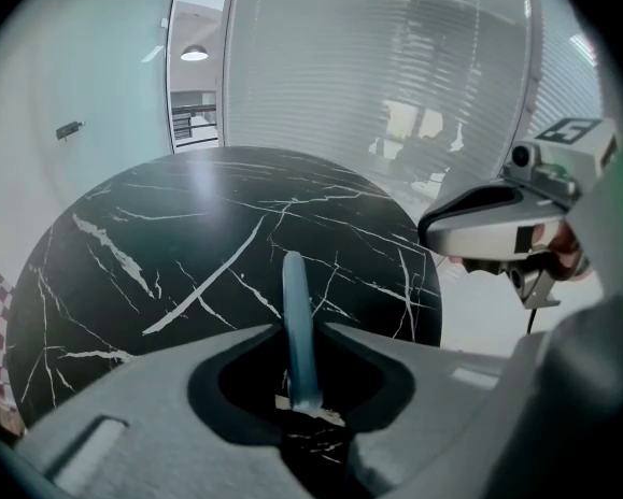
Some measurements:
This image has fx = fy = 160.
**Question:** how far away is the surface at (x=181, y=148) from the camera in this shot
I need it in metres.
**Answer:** 1.329 m

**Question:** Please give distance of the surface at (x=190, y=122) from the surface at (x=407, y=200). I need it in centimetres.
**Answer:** 224.8 cm

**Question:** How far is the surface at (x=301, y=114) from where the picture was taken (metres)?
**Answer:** 0.463 m

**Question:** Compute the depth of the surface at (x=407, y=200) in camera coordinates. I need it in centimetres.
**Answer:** 46.0 cm

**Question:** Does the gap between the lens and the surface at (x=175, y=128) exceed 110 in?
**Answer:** nope

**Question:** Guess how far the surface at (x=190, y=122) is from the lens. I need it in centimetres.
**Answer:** 126.7 cm

